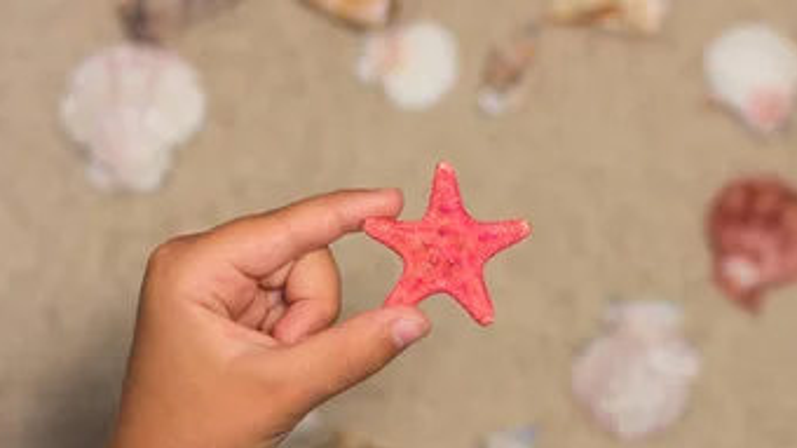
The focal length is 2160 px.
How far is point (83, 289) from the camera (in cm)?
82.4
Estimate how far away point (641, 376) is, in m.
0.82
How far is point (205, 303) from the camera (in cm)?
65.0
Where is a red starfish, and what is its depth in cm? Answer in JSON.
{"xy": [446, 249], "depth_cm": 65.5}
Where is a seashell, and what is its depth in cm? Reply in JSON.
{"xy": [132, 113], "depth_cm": 82.6}
